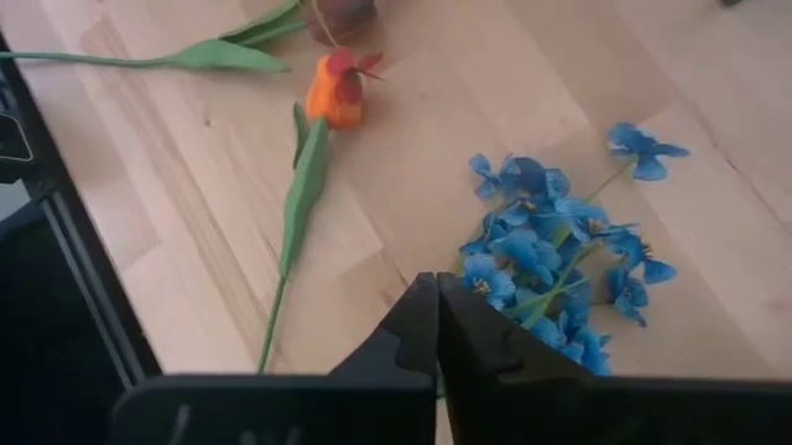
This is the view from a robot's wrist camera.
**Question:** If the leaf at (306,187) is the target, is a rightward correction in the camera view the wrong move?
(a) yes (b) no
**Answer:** a

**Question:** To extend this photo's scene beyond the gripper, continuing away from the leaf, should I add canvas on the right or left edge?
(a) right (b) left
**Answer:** a

